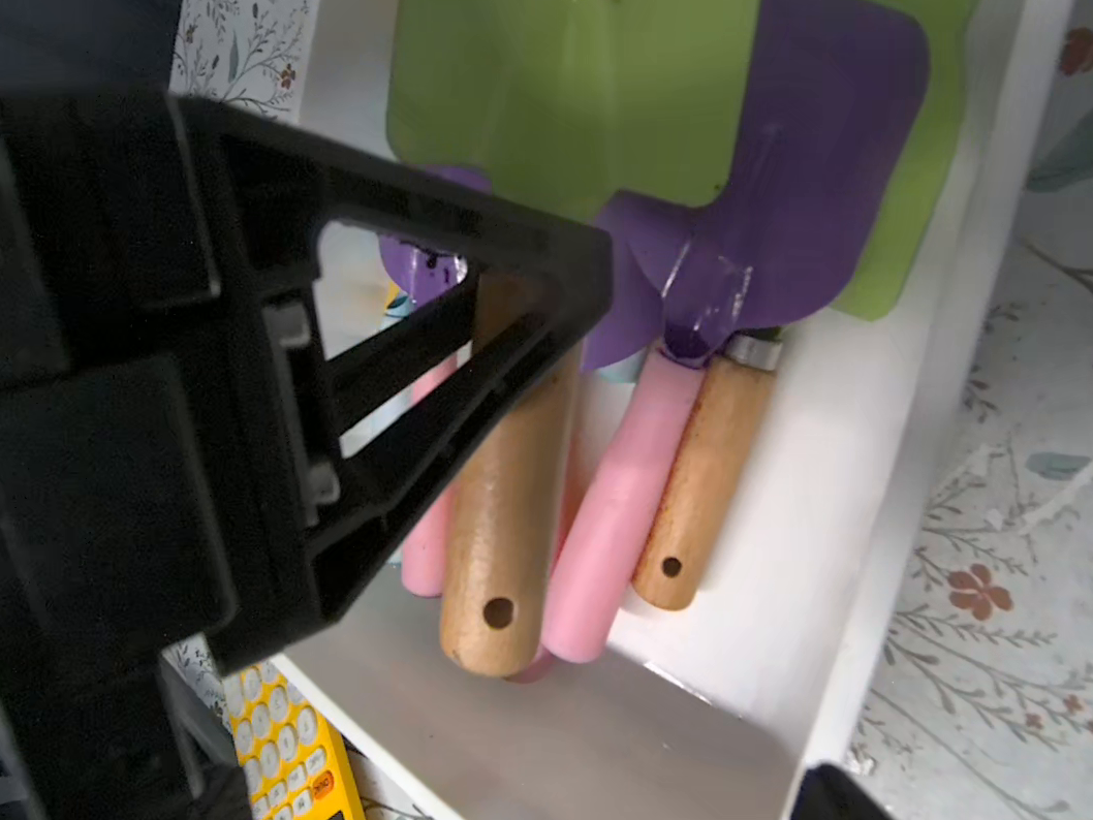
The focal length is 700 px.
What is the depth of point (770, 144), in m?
0.189
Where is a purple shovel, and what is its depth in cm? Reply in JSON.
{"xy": [747, 262], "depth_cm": 19.1}
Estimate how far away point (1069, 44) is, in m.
0.185
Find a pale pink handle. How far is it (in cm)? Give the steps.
Position in the image: (616, 512)
Opposite edges: (559, 657), (675, 364)
Span in pixels = √((675 − 559)² + (657 − 364)²) = 315 px
True span ≈ 9.7 cm
Depth = focal length × true span / span in pixels = 700 × 9.7 / 315 = 21.6 cm
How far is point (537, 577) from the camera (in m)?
0.159
